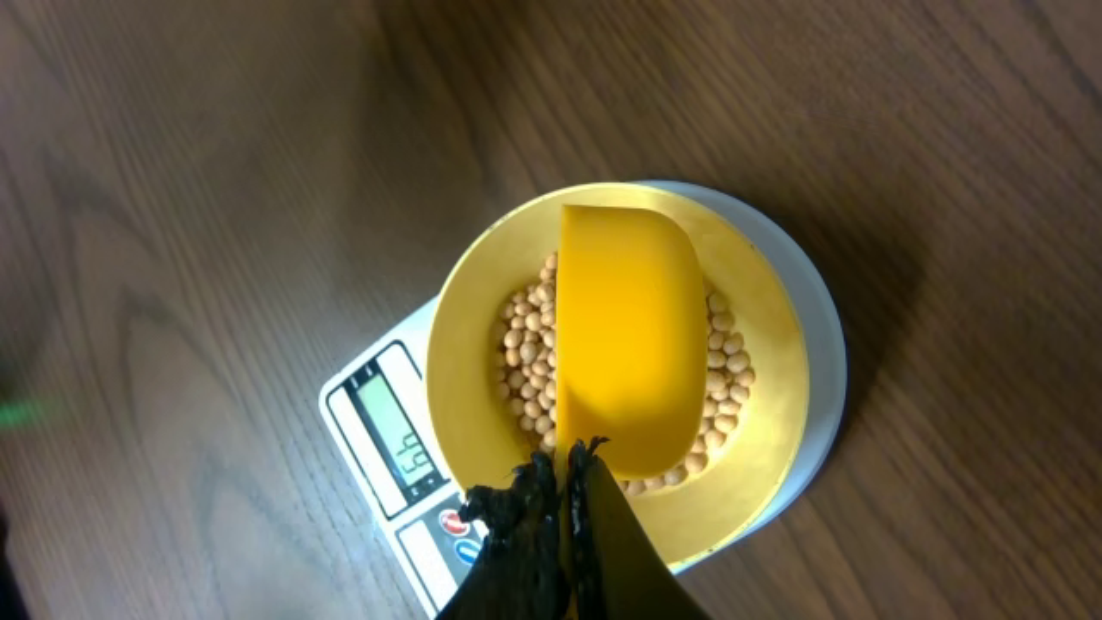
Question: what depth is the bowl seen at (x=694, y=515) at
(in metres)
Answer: 0.18

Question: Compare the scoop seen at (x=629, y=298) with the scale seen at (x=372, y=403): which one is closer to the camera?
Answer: scoop

